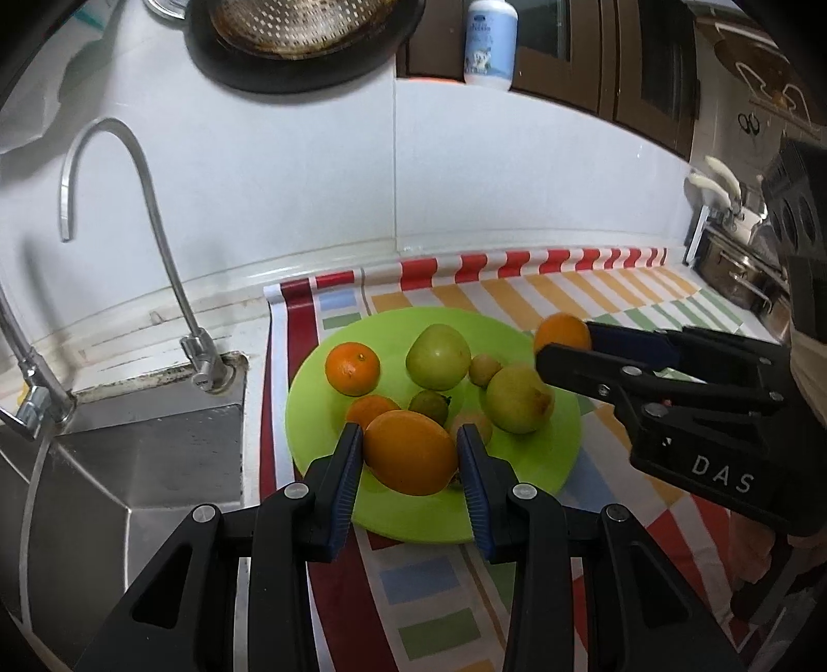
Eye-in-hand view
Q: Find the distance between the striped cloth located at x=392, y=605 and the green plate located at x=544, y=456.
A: 5.4 in
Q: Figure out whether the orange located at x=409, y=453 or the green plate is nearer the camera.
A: The orange
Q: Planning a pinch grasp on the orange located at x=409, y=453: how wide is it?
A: 1.4 in
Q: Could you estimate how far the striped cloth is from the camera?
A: 5.2 in
